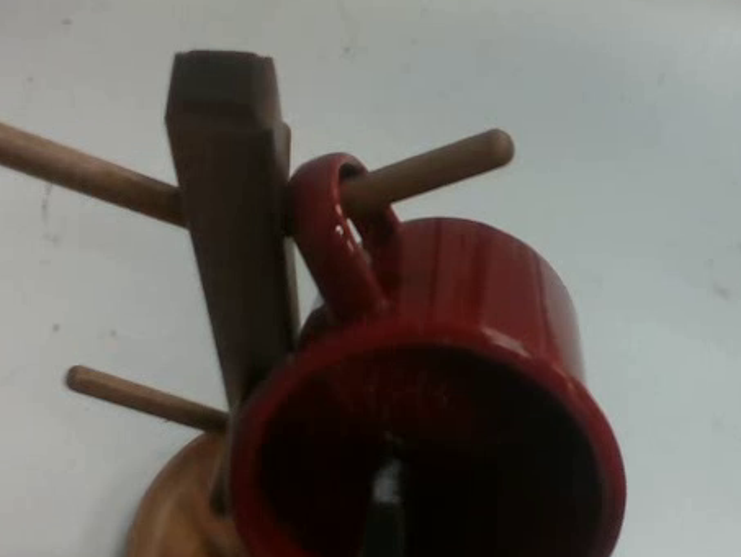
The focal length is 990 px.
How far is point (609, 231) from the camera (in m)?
0.610
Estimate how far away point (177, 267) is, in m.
0.562
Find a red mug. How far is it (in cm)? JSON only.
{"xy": [494, 493], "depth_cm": 29.0}
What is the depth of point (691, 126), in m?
0.664
